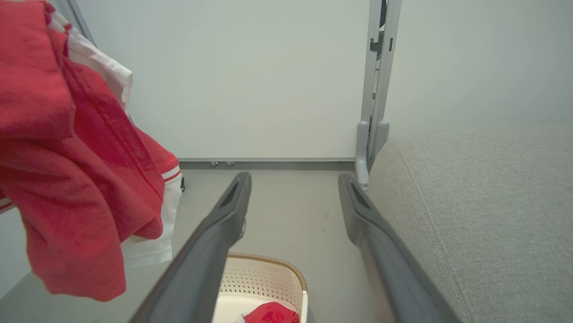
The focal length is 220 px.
> How far is it from the spot at column 72, row 90 over to the spot at column 149, row 88? (Unit: centimetres) Reply in plain English.
Straight-line distance, the spot at column 72, row 90 to the spot at column 149, row 88: 84.0 centimetres.
> From where this photo was taken, how far away is the spot at column 110, row 286? (Unit: centimetres) Answer in a sentence.
Relative to the camera, the spot at column 110, row 286 sits at a depth of 16.6 centimetres.
> So how far away from us is the spot at column 376, row 237 in this picture? (Unit: centimetres) Answer in a sentence.
As far as I can tell, the spot at column 376, row 237 is 7.2 centimetres from the camera.
